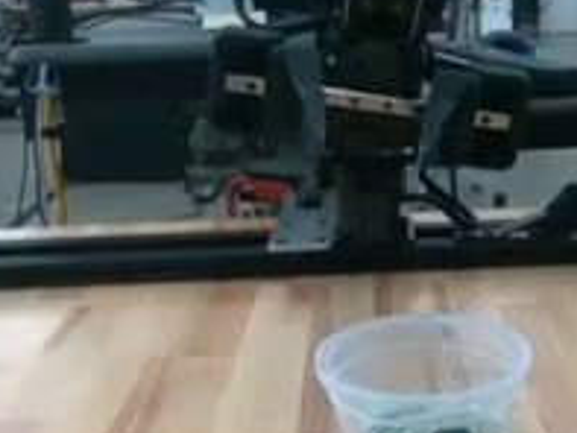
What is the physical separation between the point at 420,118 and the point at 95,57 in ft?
1.886

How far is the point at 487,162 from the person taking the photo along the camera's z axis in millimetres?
571

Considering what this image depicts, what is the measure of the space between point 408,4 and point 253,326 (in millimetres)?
237

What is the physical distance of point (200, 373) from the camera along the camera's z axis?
583 mm

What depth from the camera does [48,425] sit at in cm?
53.4

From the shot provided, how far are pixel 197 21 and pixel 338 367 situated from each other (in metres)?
0.858

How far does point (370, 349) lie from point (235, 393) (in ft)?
0.302

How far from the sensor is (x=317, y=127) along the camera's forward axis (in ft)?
1.756

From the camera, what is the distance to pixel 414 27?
1.841 ft

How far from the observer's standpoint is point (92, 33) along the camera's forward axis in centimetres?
117.2

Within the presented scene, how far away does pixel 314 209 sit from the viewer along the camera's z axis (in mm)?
823

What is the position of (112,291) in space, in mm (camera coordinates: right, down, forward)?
(-130, 58, 751)

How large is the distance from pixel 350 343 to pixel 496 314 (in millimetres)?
188

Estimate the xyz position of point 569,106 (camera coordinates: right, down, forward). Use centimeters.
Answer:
(31.3, -12.3, 103.5)

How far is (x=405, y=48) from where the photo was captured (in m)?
0.565

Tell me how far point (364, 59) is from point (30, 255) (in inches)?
14.09

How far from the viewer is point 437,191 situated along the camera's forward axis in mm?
724

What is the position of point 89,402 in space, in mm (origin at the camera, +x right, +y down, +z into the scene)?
(-111, 107, 559)
